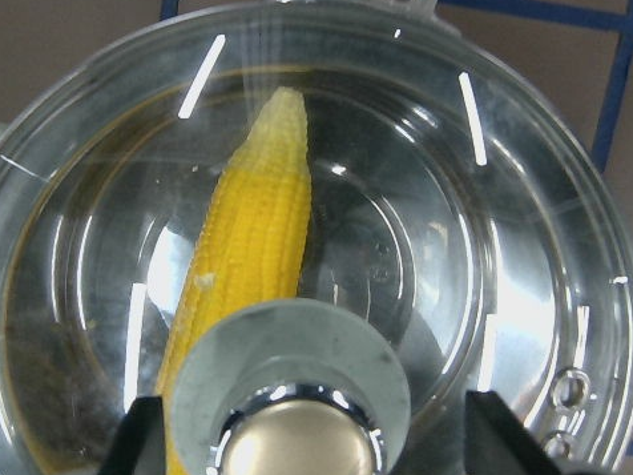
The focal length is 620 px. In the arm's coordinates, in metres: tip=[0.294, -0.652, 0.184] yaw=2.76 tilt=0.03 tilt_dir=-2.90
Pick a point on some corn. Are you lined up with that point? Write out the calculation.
Corn: at (250, 249)
Spot straight below the gripper: (311, 415)
Gap right in the picture ≈ -0.015 m
Gap up in the picture ≈ 0.027 m
Picture right, in the arm's axes = (cos(yaw), sin(yaw)) = (cos(2.76), sin(2.76)) = (-0.928, 0.372)
Picture up, in the arm's axes = (-sin(yaw), cos(yaw)) = (-0.372, -0.928)
Move = gap right × picture right + gap up × picture up = -0.015 × (-0.928, 0.372) + 0.027 × (-0.372, -0.928) = (0.004, -0.031) m
Goal = tip + move = (0.294, -0.652) + (0.004, -0.031) = (0.298, -0.683) m
Distance to move = √(0.004² + (-0.031)²) = 0.031 m
Lined up (within 0.02 m)? 0.031 ≥ 0.02, so no
